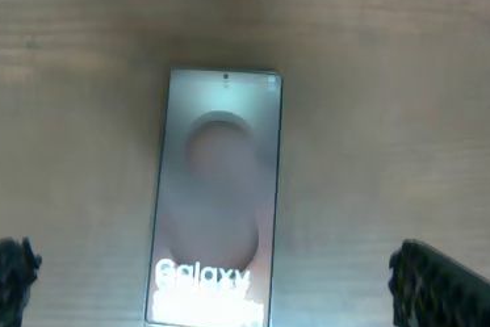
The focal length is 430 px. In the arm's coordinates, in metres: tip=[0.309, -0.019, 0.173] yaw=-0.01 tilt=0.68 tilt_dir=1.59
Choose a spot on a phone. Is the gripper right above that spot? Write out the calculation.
Phone: at (214, 193)
Going straight down, the gripper lands at: (218, 230)
Error right in the image ≈ -0.002 m
Error up in the image ≈ 0.022 m
Image right, in the arm's axes = (cos(yaw), sin(yaw)) = (cos(-0.01), sin(-0.01)) = (1.000, -0.010)
Image up, in the arm's axes = (-sin(yaw), cos(yaw)) = (0.010, 1.000)
Move = error right × image right + error up × image up = -0.002 × (1.000, -0.010) + 0.022 × (0.010, 1.000) = (-0.002, 0.022) m
Target = tip + move = (0.309, -0.019) + (-0.002, 0.022) = (0.307, 0.003) m
Distance to move = √((-0.002)² + 0.022²) = 0.022 m
Lined up (within 0.02 m)? 0.022 ≥ 0.02, so no
